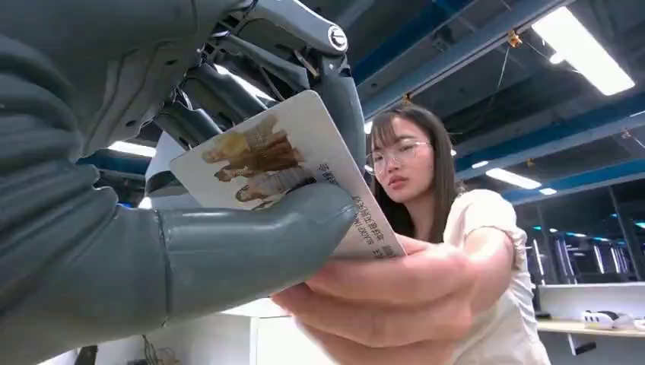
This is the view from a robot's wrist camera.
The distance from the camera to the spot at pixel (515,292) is 57.0 cm.
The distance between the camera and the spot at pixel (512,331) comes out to 56.4 cm.
